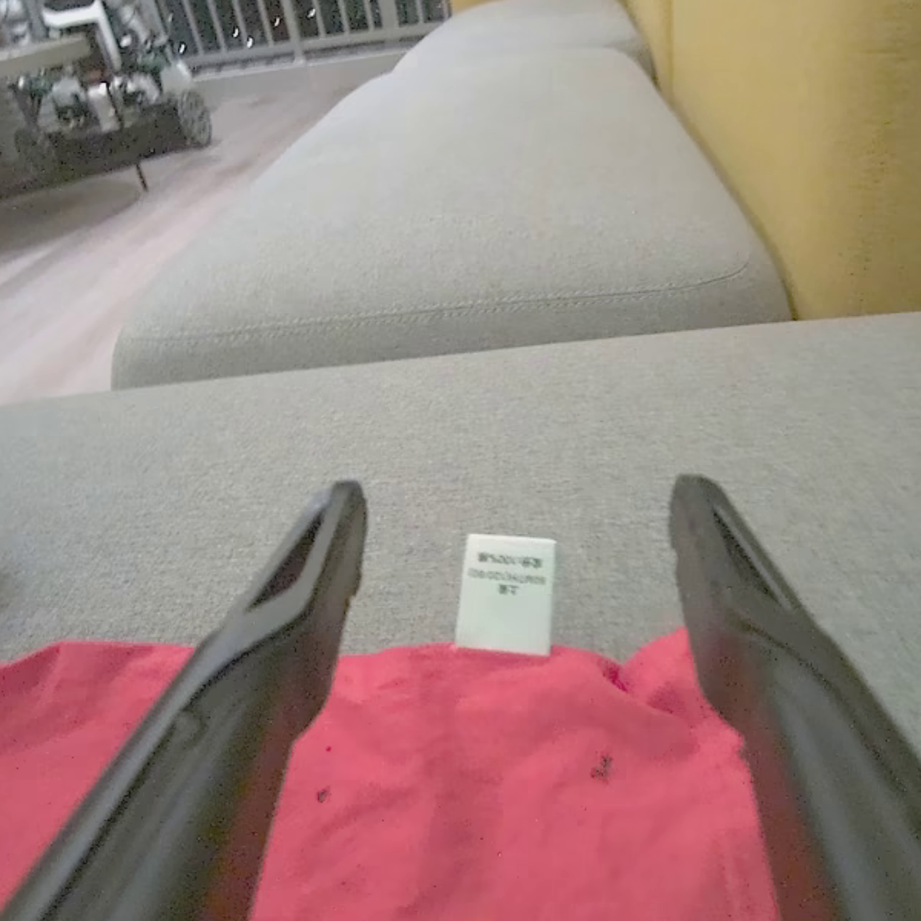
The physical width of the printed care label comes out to 2.5 cm.
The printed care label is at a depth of 20.9 cm.
